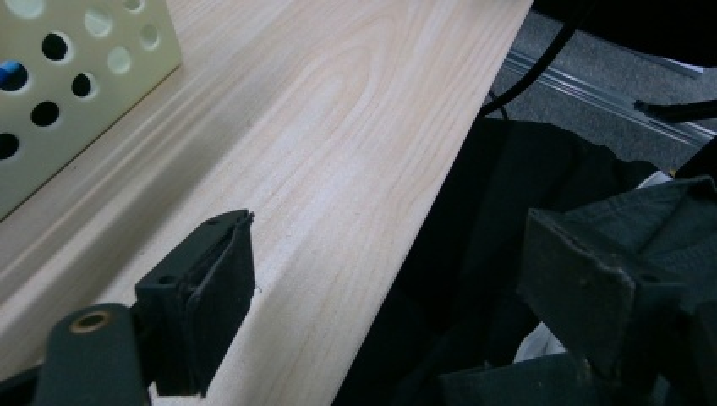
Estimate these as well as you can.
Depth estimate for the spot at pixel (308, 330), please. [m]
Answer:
0.115 m.
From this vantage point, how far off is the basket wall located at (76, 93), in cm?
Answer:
Around 12.2 cm.
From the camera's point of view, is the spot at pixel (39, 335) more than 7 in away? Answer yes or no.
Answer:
no
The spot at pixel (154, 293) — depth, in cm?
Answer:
6.1 cm, roughly.
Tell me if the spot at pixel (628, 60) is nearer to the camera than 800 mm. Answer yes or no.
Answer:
no
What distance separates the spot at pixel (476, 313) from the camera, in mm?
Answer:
It's about 236 mm away.
